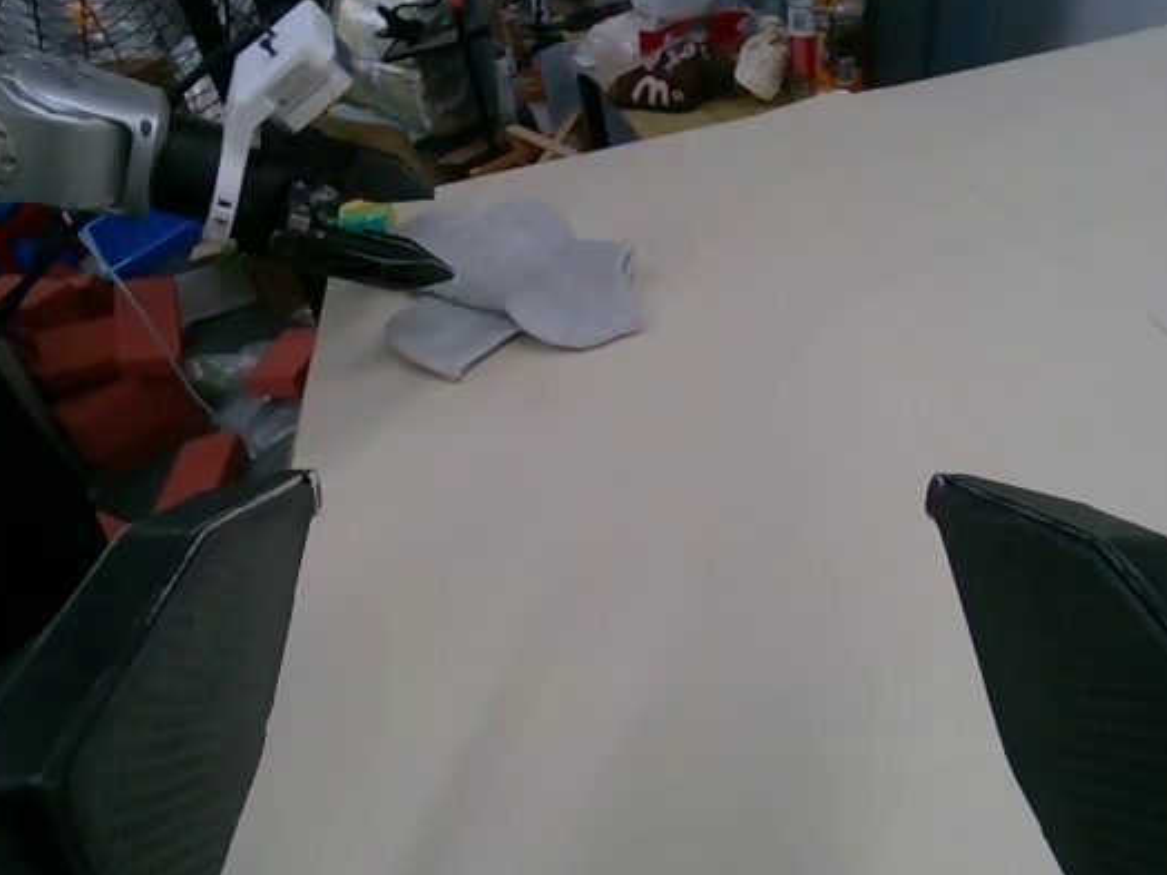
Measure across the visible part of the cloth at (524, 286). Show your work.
Actual size ≈ 12.2 cm
Opposite edges: (420, 299), (632, 273)
Size in pixels = √((632 − 420)² + (299 − 273)²) = 214 px
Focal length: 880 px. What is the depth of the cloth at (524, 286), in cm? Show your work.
Depth = focal length × actual size ÷ size in pixels = 880 × 12.2 ÷ 214 = 50.2 cm
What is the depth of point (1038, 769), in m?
0.081
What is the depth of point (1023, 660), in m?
0.084
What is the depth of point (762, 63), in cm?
102.7
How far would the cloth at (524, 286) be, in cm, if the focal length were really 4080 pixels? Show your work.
Depth = focal length × actual size ÷ size in pixels = 4080 × 12.2 ÷ 214 = 232.6 cm
